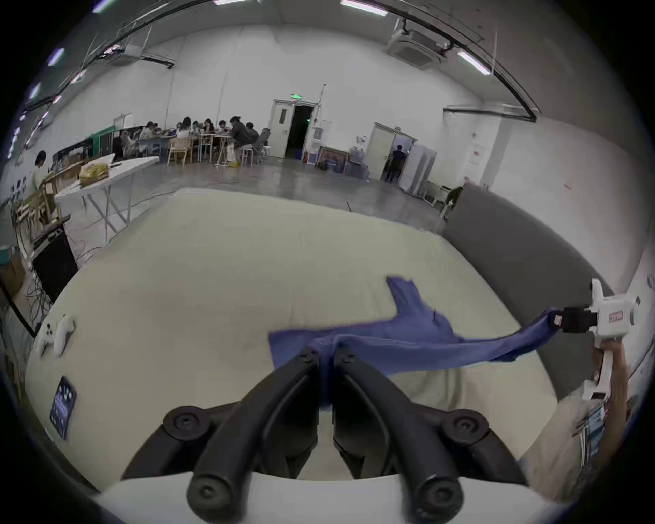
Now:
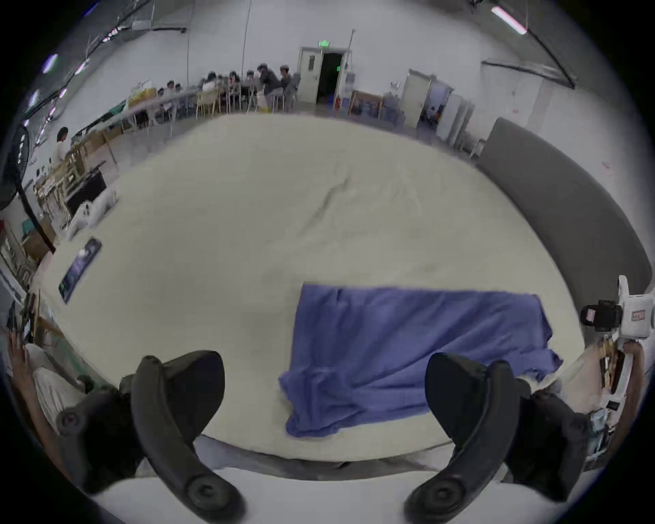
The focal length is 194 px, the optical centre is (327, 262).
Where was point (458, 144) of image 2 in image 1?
[421, 193]
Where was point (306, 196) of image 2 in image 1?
[261, 367]
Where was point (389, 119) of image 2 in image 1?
[354, 175]
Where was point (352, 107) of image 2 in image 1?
[318, 163]
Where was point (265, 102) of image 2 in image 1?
[234, 156]
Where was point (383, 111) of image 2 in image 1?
[348, 167]
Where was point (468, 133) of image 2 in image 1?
[431, 181]
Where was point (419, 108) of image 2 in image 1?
[383, 160]
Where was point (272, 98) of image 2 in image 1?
[242, 152]
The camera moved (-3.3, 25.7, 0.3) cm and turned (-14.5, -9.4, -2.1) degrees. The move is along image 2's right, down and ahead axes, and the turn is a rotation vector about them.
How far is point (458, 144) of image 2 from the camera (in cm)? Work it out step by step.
In image 1: (421, 193)
Lens distortion: too large to triangulate
Depth ≈ 481.8 cm
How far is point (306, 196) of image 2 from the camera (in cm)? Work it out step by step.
In image 1: (261, 367)
Lens distortion: too large to triangulate
Depth ≈ 40.1 cm
